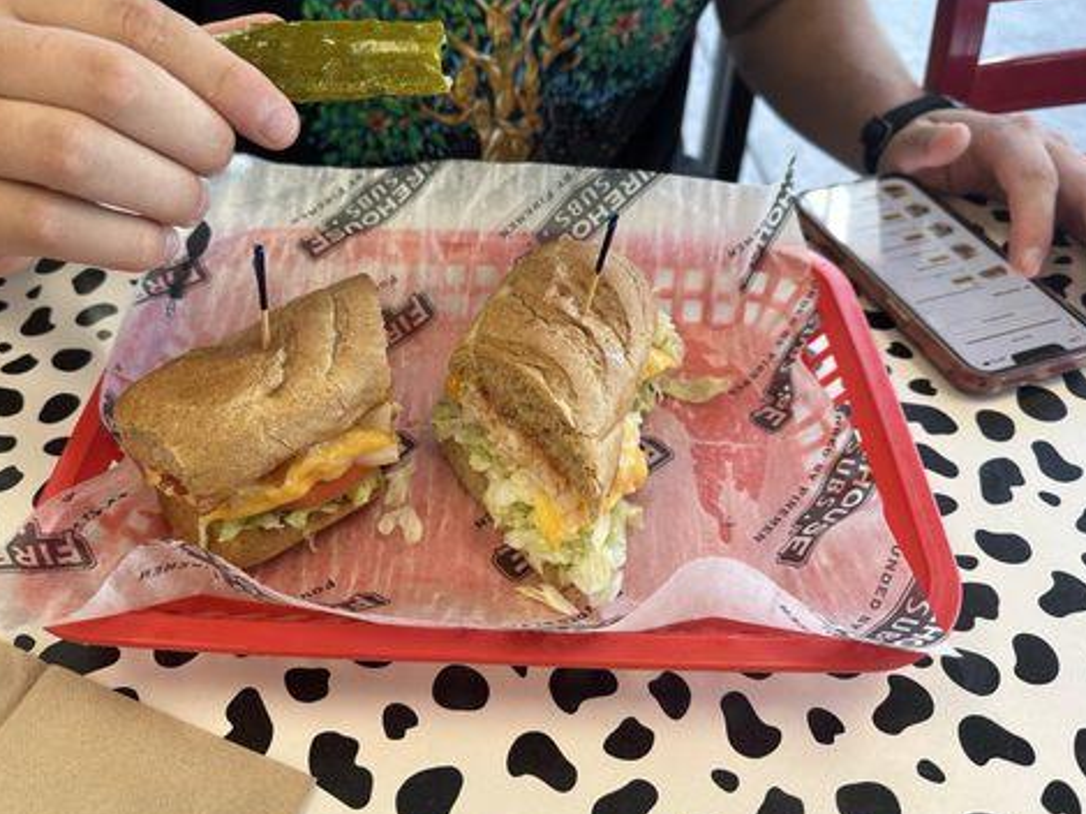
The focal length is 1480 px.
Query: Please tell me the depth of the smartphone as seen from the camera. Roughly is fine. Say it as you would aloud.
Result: Five hundred sixty-eight millimetres
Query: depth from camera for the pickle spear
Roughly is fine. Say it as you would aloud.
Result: Four hundred fifty-four millimetres
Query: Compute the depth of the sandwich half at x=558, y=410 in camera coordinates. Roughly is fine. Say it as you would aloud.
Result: Four hundred ninety-one millimetres
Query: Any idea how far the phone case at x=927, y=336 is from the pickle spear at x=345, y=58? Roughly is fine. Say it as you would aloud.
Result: Two hundred thirty-nine millimetres
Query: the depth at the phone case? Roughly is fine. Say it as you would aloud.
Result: Five hundred forty-six millimetres
